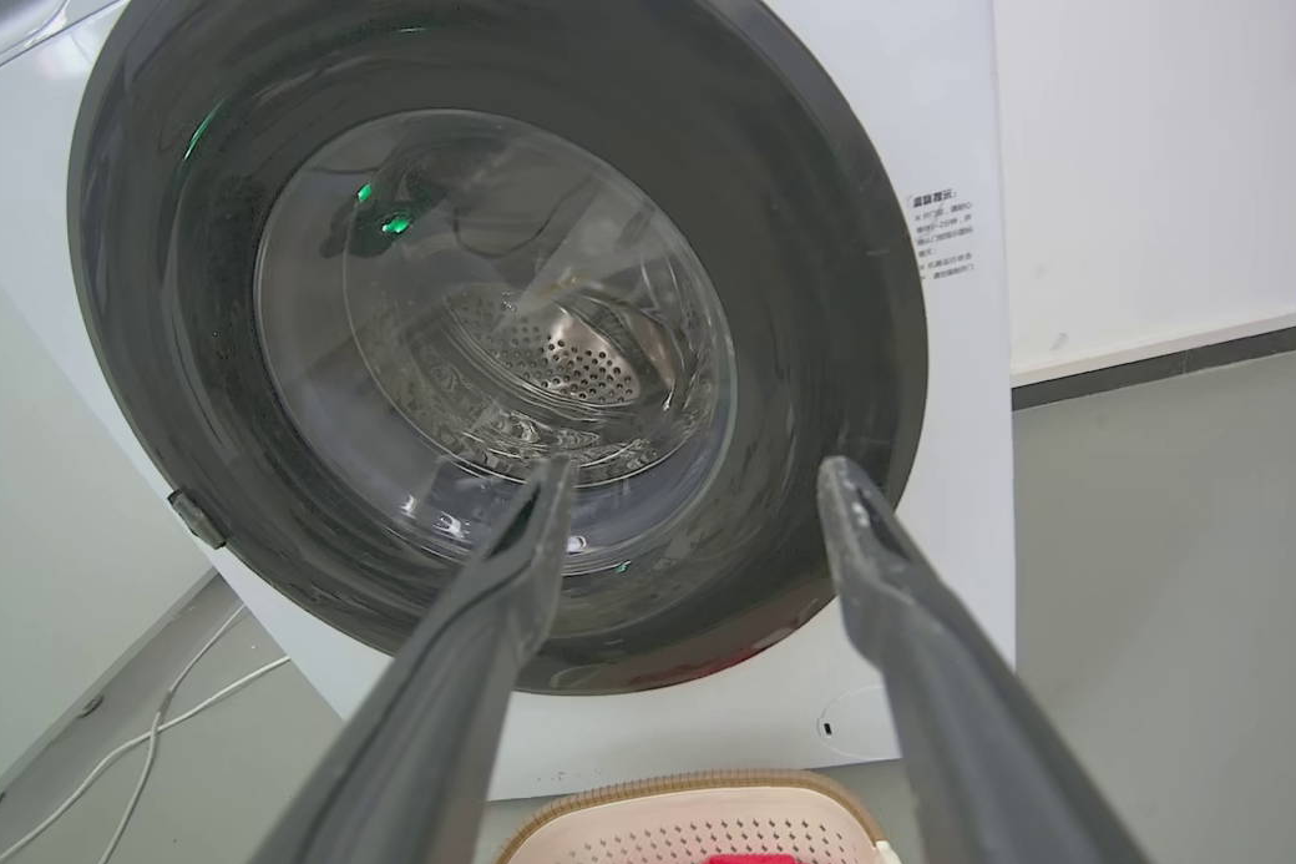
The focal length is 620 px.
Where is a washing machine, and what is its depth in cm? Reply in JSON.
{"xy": [410, 244], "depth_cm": 39.0}
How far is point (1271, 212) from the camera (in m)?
0.812
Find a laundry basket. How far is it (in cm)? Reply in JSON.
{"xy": [632, 833], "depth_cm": 51.1}
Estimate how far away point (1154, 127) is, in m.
0.772
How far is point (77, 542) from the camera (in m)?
1.060
